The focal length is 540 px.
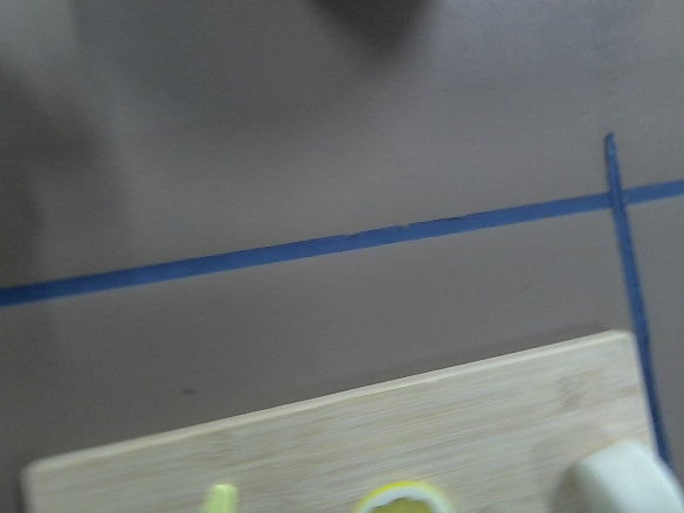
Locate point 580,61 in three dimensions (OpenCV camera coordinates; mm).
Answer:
(147, -120, 334)

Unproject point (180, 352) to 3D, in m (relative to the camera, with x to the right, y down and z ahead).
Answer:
(-0.086, 0.051, 0.291)

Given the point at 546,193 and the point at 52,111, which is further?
the point at 546,193

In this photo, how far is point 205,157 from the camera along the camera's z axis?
0.301 meters

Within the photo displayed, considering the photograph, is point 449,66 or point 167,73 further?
point 449,66

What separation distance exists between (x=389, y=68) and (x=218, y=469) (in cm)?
24.0

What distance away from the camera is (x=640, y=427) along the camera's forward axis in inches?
12.05

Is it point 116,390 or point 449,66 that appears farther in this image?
point 449,66

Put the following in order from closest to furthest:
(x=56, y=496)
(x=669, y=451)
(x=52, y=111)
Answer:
(x=56, y=496) < (x=52, y=111) < (x=669, y=451)

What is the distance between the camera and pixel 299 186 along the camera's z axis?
30.7cm

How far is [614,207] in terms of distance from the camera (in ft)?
1.082

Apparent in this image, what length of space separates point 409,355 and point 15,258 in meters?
0.218

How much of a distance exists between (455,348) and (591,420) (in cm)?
8.3

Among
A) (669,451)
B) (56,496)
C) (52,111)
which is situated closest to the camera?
(56,496)

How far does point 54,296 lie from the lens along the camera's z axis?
286mm

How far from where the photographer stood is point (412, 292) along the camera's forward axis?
31.0cm

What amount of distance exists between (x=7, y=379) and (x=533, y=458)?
11.06 inches

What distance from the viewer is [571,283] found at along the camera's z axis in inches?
12.70

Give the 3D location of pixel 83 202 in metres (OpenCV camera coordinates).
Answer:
(-0.139, -0.029, 0.291)

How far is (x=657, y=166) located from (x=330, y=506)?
0.911 feet

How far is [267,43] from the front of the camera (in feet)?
1.019

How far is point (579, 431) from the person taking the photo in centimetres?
30.1

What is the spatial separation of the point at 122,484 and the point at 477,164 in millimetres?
257
